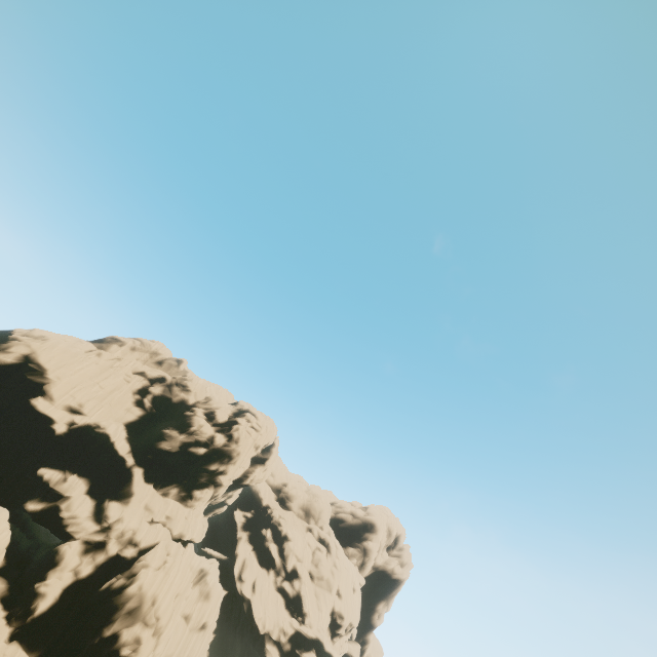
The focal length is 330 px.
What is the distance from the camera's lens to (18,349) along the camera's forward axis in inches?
1588

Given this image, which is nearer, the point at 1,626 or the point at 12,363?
the point at 1,626

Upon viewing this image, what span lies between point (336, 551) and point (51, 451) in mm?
49285

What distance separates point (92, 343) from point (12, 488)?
80.5 feet

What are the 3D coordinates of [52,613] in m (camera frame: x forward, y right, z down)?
(29.02, -24.35, 25.16)

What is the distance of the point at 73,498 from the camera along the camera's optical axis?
1384 inches

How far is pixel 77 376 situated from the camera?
143 feet

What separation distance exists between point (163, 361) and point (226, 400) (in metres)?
17.6

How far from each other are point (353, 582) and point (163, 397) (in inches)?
1888

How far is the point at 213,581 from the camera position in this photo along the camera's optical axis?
135ft

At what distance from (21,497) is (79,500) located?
5606 mm

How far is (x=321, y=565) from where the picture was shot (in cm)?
5700

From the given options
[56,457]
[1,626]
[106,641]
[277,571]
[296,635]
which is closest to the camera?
[1,626]

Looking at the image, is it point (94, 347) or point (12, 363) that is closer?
point (12, 363)

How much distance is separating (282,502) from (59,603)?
148 ft

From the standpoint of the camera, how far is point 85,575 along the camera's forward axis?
1235 inches

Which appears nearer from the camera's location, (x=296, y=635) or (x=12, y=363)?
(x=12, y=363)

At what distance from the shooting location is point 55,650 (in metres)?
29.1

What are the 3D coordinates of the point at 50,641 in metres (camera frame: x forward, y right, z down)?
(28.84, -24.38, 27.45)

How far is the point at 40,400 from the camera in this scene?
1534 inches

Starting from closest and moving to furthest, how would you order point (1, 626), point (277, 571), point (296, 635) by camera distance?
point (1, 626), point (296, 635), point (277, 571)

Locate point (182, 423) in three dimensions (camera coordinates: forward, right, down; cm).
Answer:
(4656, -2073, 1346)

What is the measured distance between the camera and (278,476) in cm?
7631
